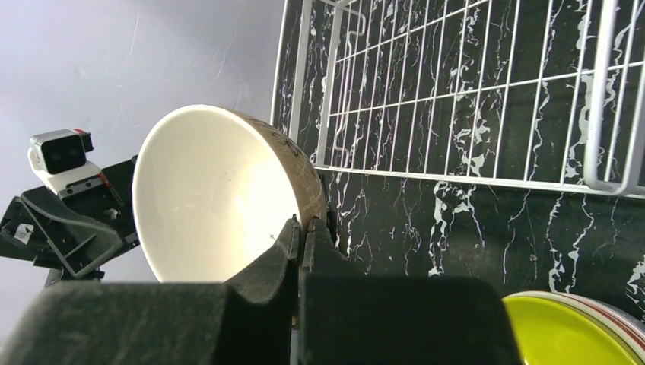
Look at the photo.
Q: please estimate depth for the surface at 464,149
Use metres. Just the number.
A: 0.364
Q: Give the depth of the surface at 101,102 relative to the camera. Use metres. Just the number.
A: 0.696
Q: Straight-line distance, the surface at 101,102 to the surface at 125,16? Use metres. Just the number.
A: 0.188
